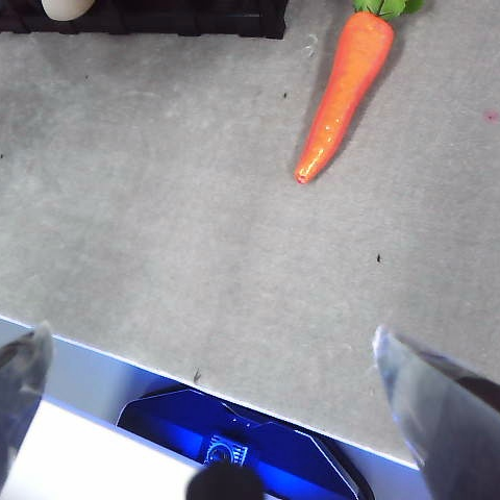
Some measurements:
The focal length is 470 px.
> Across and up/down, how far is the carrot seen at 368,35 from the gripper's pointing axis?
11.4 centimetres right and 9.3 centimetres up
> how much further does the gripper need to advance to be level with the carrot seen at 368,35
About 27.4 centimetres
